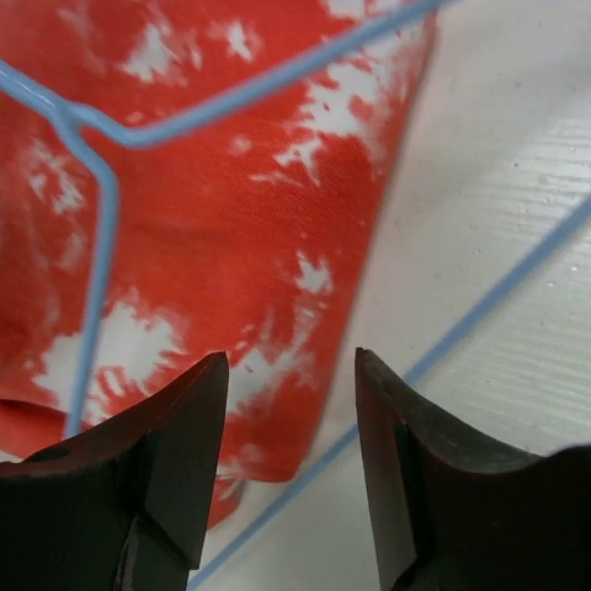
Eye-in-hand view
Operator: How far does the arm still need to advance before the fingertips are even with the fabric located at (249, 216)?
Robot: 48 mm
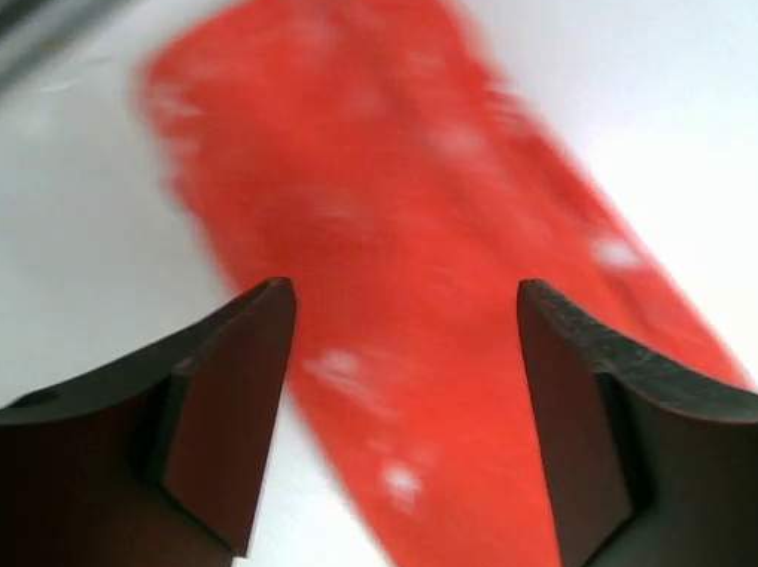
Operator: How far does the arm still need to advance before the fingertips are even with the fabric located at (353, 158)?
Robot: 95 mm
